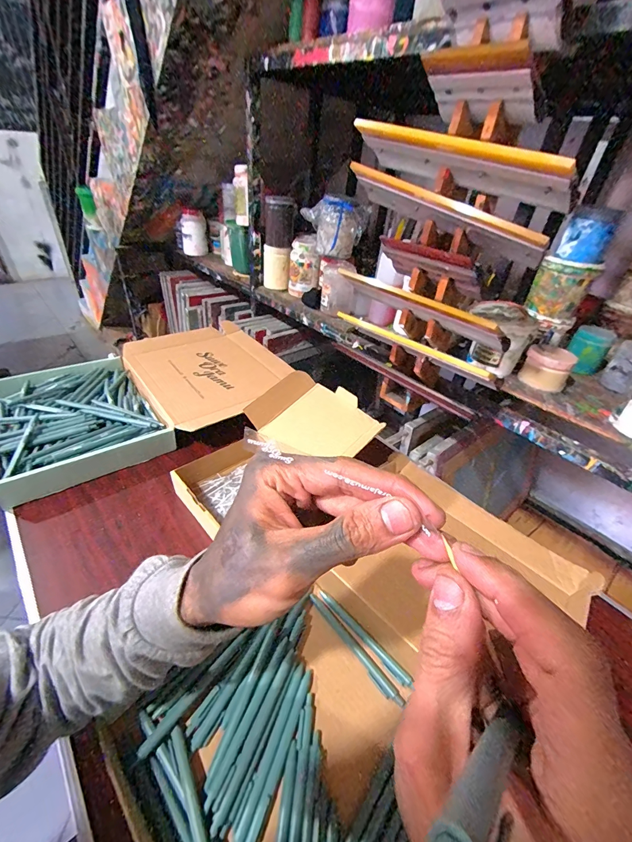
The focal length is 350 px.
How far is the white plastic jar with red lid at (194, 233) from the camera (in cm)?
148.2
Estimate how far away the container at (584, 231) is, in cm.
74.7
